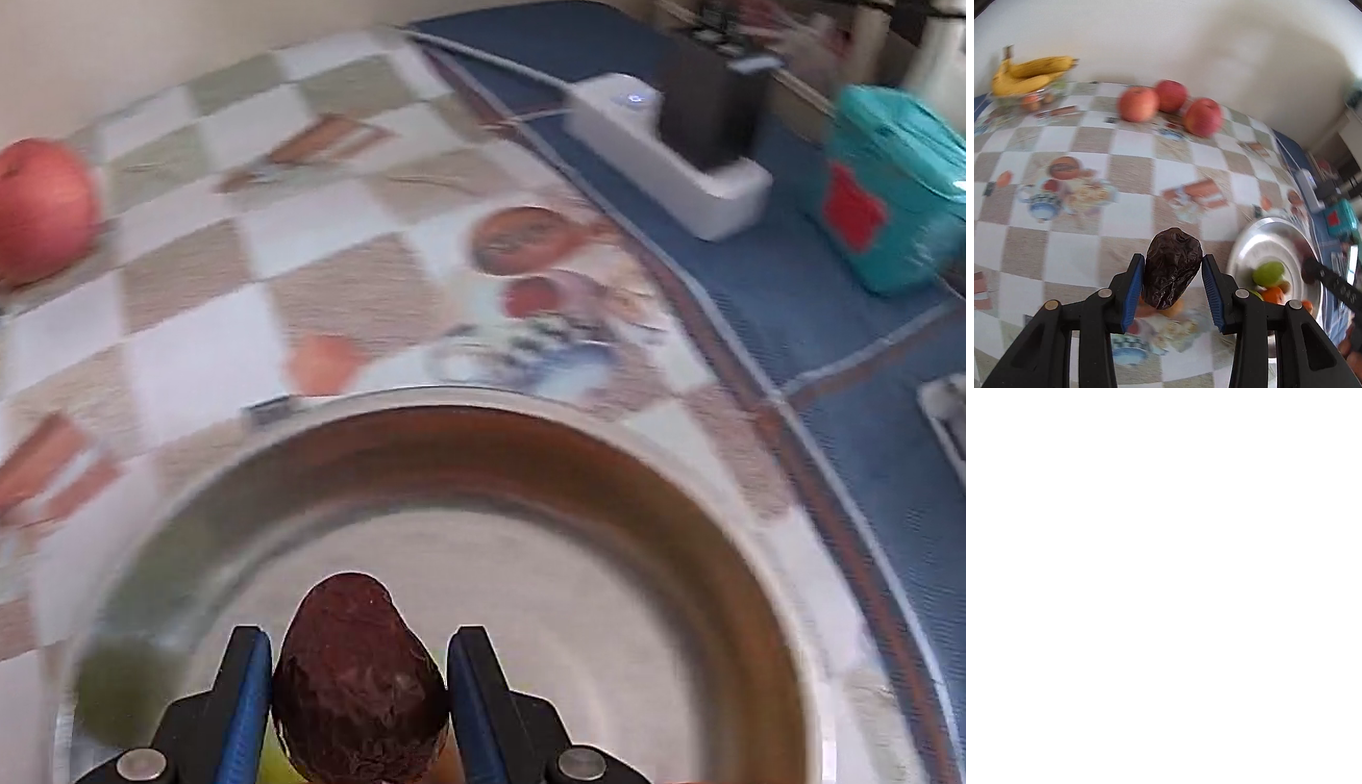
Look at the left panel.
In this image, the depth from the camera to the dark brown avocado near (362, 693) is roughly 3.8 inches.
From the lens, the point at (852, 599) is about 7.5 inches away.
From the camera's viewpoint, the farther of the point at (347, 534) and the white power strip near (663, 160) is the white power strip near (663, 160).
